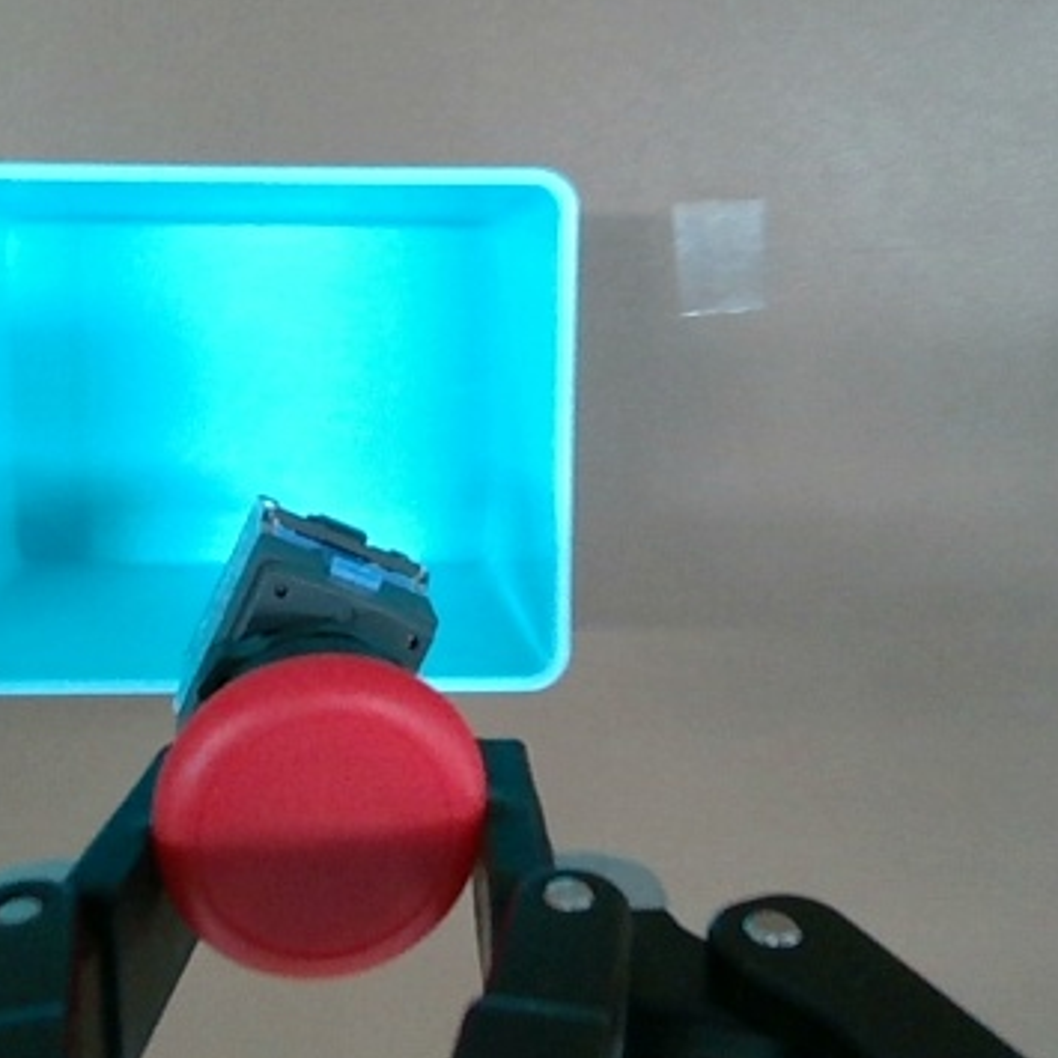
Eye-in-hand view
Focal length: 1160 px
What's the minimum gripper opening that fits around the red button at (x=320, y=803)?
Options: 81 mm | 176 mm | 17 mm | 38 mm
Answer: 38 mm
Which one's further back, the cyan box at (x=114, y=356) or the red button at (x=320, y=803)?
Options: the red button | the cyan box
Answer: the cyan box
